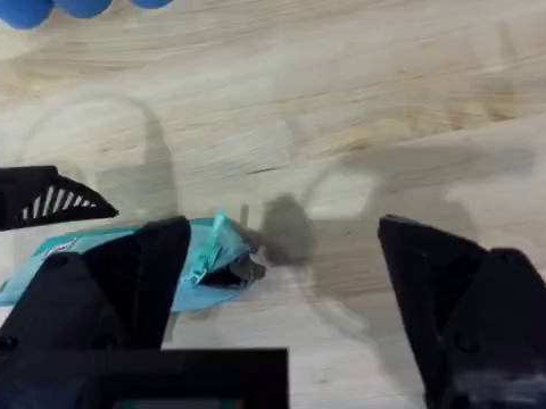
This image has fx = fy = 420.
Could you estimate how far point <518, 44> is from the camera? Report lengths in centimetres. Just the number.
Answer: 37.0
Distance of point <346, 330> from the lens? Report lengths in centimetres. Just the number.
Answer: 39.5
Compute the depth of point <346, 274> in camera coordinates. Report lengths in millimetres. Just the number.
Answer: 396
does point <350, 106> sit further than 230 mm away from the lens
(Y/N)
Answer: Y
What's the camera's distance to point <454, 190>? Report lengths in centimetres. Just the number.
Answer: 37.8
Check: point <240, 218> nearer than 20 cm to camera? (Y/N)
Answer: N
